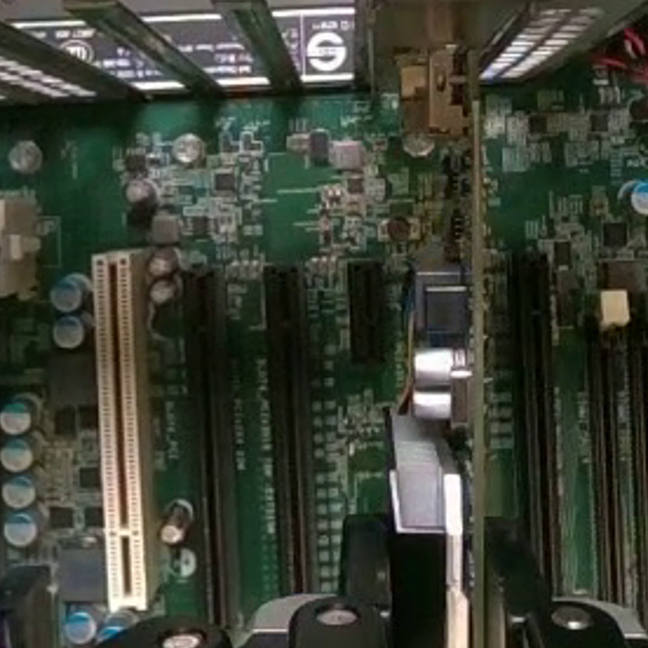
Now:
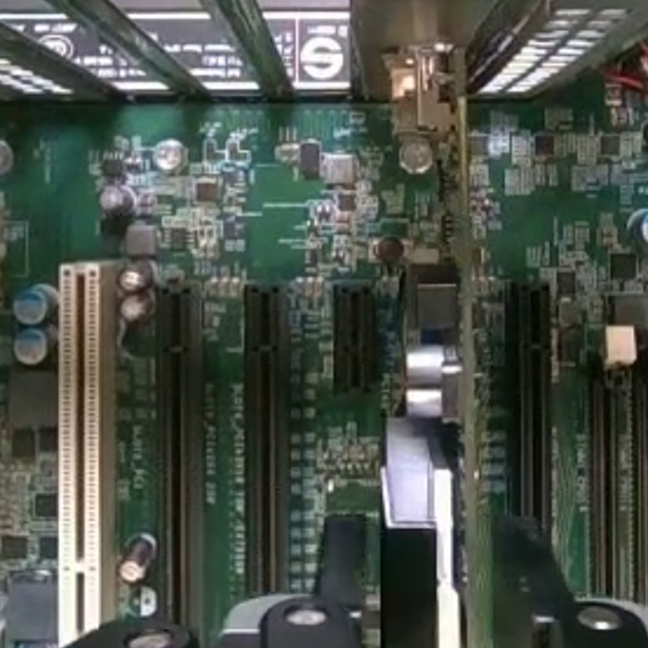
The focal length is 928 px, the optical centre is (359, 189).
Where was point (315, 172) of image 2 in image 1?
[325, 159]
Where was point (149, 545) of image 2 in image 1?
[185, 510]
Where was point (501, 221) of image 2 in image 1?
[499, 198]
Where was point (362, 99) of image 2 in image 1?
[367, 89]
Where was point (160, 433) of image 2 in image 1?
[192, 407]
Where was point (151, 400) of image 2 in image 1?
[181, 377]
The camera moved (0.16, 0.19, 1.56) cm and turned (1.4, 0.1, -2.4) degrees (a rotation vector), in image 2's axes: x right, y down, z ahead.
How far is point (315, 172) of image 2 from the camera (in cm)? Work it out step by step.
In image 1: (325, 159)
Lens distortion: small
Corrected for the turn = (325, 159) rotated by (-1.4, -0.1, 2.4) degrees = (324, 180)
Disparity in x = 324 − 315 = 9 px, too small to triangulate
Depth ≈ 22.1 cm
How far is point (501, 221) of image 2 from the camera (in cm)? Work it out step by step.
In image 1: (499, 198)
Lens distortion: small
Corrected for the turn = (499, 198) rotated by (-1.4, -0.1, 2.4) degrees = (496, 227)
Disparity in y = 227 − 221 = 6 px, too small to triangulate
Depth ≈ 22.2 cm
